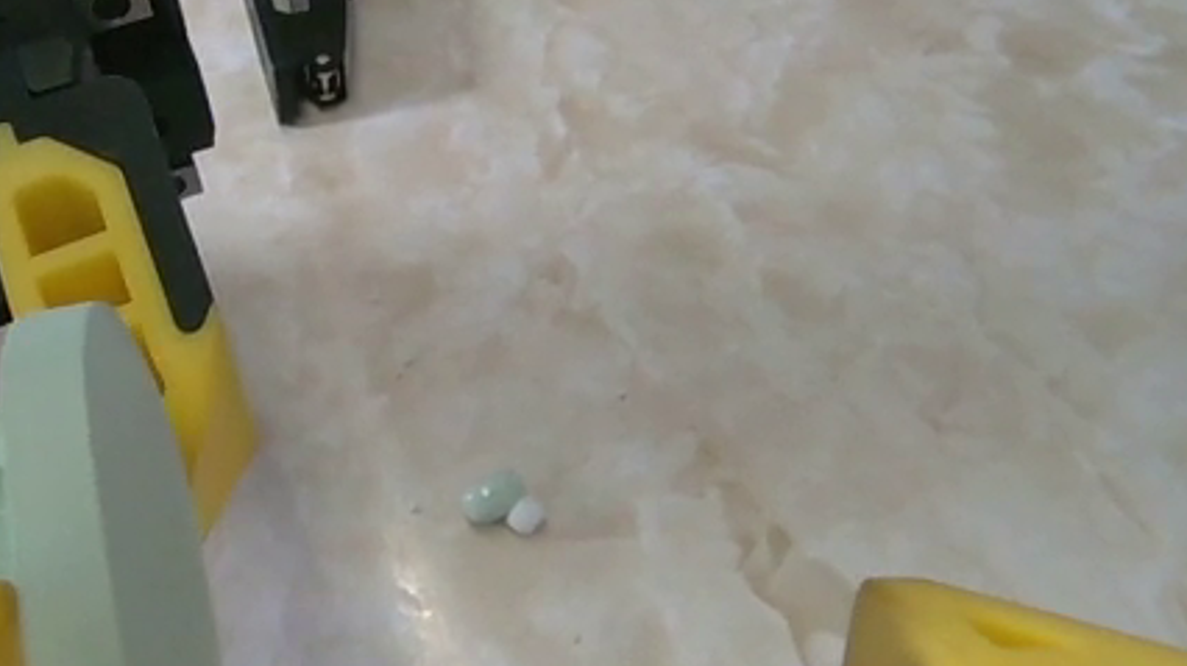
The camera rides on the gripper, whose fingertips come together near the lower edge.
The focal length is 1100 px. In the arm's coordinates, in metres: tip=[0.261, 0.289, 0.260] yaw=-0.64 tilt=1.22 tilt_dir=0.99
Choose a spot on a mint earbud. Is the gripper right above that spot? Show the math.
Mint earbud: pixel (502, 505)
Going straight down, the gripper lands: below the picture
Gap right in the picture ≈ -0.011 m
Gap up in the picture ≈ 0.142 m
Picture right, in the arm's axes = (cos(yaw), sin(yaw)) = (cos(-0.64), sin(-0.64)) = (0.802, -0.597)
Picture up, in the arm's axes = (-sin(yaw), cos(yaw)) = (0.597, 0.802)
Move = gap right × picture right + gap up × picture up = -0.011 × (0.802, -0.597) + 0.142 × (0.597, 0.802) = (0.076, 0.120) m
New position = tip + move = (0.261, 0.289) + (0.076, 0.120) = (0.337, 0.409) m
Length of the move = √(0.076² + 0.120²) = 0.142 m
Lined up (within 0.02 m)? 0.142 ≥ 0.02, so no
